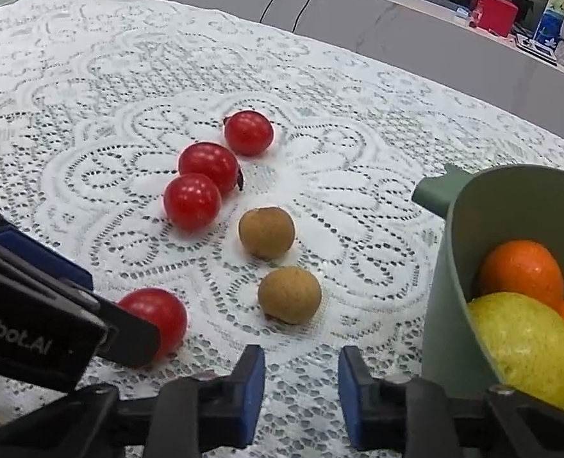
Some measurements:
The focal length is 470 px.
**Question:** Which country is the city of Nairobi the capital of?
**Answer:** Nairobi is the capital of Kenya.

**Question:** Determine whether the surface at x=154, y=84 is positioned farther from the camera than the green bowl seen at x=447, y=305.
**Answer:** yes

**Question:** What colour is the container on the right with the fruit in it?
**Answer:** The container is a muted green.

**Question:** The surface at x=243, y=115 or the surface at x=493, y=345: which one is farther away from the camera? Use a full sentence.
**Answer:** Of the pair the surface at x=243, y=115 and the surface at x=493, y=345, the one farther out is the surface at x=243, y=115.

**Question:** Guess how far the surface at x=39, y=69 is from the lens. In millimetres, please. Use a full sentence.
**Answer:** The distance between the camera and the surface at x=39, y=69 comes out to 375 mm.

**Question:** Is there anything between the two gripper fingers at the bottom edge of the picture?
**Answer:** No, nothing held

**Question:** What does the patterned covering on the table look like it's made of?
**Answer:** Lace or lace-like material

